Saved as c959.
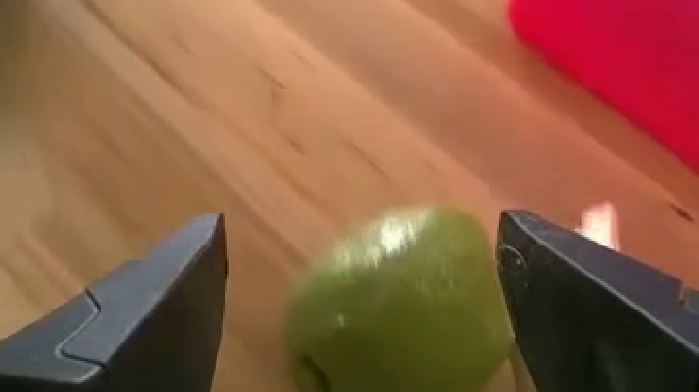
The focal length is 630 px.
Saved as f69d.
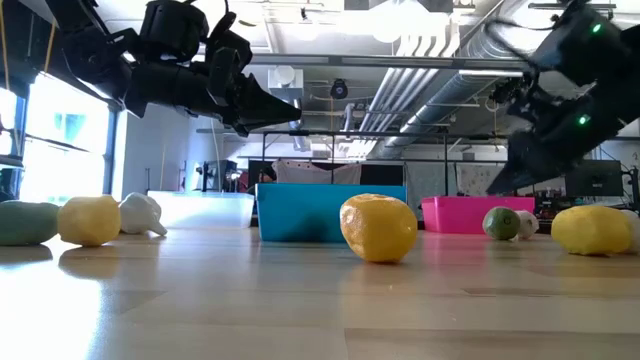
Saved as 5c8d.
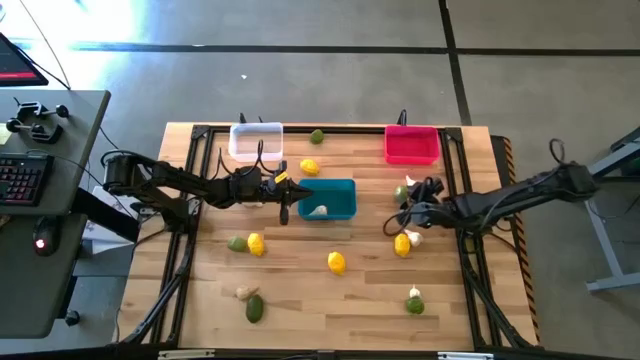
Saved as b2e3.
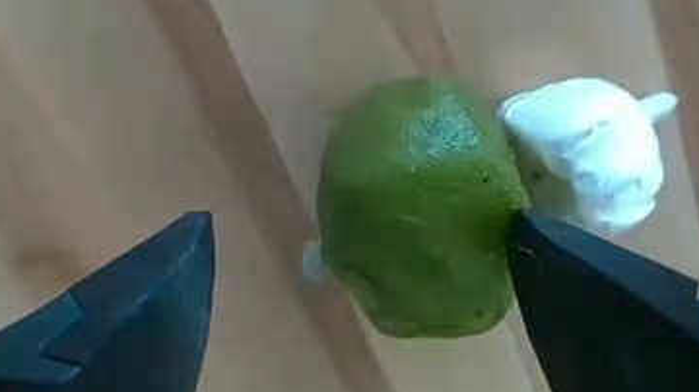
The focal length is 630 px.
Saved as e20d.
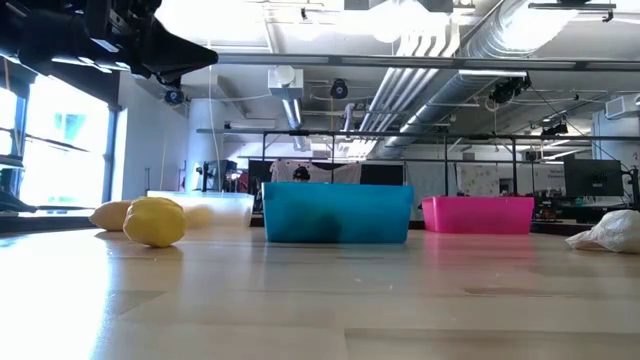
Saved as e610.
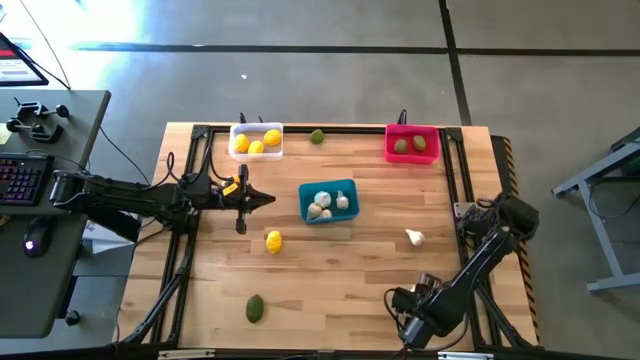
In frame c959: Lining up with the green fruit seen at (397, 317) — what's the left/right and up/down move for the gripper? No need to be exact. In its own frame, the gripper should go toward the green fruit seen at (397, 317) by 7mm right and 28mm down.
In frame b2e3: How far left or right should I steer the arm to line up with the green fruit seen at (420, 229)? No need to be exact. I need to move sideways to line up with the green fruit seen at (420, 229), and the move is 7mm right.
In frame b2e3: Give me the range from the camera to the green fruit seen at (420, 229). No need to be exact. The green fruit seen at (420, 229) sits 108mm from the camera.
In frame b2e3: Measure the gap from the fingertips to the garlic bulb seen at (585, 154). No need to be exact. The garlic bulb seen at (585, 154) sits 44mm from the gripper's fingertips.
